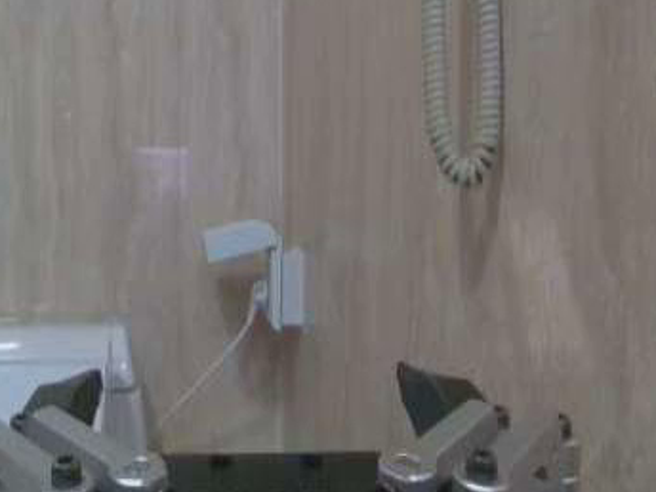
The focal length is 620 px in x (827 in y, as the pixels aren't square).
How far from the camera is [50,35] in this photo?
93.9 cm

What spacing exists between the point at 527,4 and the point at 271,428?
27.76 inches

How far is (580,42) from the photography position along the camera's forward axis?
0.355 metres

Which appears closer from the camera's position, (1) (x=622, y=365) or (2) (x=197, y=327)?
(1) (x=622, y=365)

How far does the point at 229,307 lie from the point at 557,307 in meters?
0.670

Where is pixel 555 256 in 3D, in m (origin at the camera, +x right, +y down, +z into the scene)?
(0.129, 0.004, 0.378)

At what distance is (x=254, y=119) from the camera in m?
1.013

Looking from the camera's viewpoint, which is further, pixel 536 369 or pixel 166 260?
pixel 166 260

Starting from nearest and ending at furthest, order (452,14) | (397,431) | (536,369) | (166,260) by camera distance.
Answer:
(536,369) → (452,14) → (397,431) → (166,260)

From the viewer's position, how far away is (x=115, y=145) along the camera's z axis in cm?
95.2

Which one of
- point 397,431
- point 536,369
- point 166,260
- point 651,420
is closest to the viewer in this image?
point 651,420

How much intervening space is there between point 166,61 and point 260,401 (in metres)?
0.442

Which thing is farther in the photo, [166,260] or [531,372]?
[166,260]

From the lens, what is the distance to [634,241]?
1.050 ft

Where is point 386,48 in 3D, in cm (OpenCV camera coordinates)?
(5.6, -14.7, 62.1)

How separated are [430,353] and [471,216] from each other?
0.369ft

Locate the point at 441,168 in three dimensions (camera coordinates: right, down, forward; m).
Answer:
(0.081, -0.042, 0.464)

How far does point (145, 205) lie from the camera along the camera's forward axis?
0.956m

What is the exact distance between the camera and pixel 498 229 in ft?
1.423

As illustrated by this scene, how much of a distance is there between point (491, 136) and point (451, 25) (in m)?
0.097

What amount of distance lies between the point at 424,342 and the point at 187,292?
51.6cm

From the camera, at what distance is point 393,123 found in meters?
0.603

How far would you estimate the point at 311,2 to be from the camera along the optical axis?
878 mm
